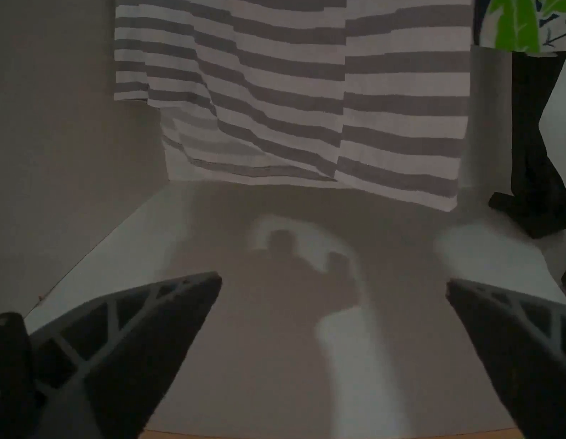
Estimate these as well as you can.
Input: Is the spot at x=278, y=231 farther from the camera than the spot at x=60, y=292?
Output: yes
Input: Estimate how far from the lens the spot at x=474, y=223 is. I need it in centimetres. Round it. Tell me briefly.
Output: It's roughly 54 cm from the lens.
Input: Which is nearest the camera out of the spot at x=515, y=304 and the spot at x=515, y=262? Tell me briefly.
Output: The spot at x=515, y=304.
Input: Next, the distance between the spot at x=474, y=223 and the spot at x=515, y=304. I need it in centimetres. Round it. Tell me briefly.
Output: Estimated: 53 cm.
Input: Estimate how far the spot at x=63, y=183 lies from the spot at x=515, y=262 in the physical scene. I need it in centimetres. Round it. Tell me briefly.
Output: roughly 60 cm
Input: What's the 3D distance the spot at x=60, y=292 to the spot at x=278, y=231 (centimetres)? Round it. Tell me briefly.
Output: 29 cm
